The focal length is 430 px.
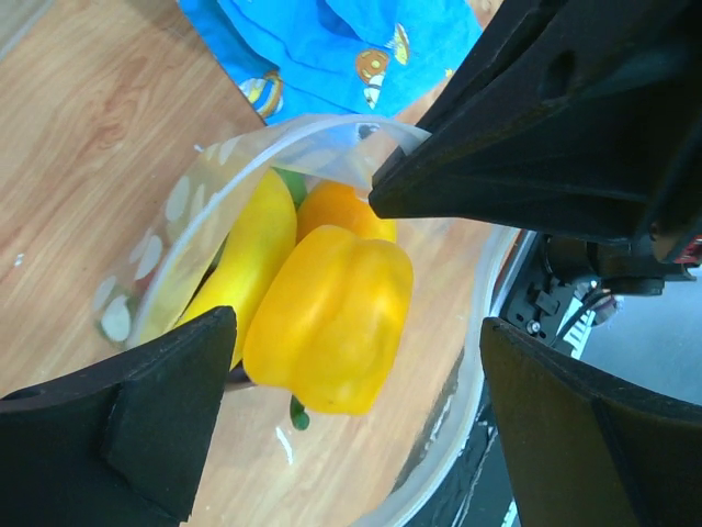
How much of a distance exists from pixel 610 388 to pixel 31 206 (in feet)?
1.20

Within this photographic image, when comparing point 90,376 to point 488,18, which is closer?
point 90,376

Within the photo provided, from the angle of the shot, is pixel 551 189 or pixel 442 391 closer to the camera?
pixel 551 189

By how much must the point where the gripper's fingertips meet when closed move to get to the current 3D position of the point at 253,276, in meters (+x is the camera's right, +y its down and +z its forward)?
(-0.047, -0.014, 0.047)

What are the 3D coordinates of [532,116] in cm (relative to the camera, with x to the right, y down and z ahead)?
(3.5, -3.0, 8.6)

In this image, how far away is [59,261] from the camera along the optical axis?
308 mm

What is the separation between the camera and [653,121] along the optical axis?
0.09 meters

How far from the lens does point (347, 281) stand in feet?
0.60

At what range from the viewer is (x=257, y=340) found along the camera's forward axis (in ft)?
0.60

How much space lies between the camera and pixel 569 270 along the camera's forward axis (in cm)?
43.6

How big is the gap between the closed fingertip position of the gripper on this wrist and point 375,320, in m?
0.03

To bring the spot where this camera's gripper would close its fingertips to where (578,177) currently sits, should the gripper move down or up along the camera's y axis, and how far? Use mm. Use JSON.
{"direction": "up", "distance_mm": 41}

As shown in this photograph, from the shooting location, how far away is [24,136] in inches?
12.01

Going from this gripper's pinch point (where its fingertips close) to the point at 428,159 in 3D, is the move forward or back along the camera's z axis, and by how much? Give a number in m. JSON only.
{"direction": "back", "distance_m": 0.032}

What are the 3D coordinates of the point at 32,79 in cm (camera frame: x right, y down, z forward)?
(-23.8, -13.7, 31.0)

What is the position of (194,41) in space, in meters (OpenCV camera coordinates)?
(-0.136, -0.188, 0.353)

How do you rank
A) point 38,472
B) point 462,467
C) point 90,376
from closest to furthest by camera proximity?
point 38,472 → point 90,376 → point 462,467

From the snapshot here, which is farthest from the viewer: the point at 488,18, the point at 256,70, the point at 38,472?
the point at 488,18

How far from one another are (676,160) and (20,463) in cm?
12.5

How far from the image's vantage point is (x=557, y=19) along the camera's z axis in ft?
0.26

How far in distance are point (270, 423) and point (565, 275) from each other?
32.6cm

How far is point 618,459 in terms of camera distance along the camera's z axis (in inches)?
2.71

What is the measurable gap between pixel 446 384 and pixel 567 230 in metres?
0.32

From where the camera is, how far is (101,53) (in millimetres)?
327

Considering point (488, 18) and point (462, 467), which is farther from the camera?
point (488, 18)

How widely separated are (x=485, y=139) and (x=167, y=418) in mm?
98

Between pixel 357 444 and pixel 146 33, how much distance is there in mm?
385
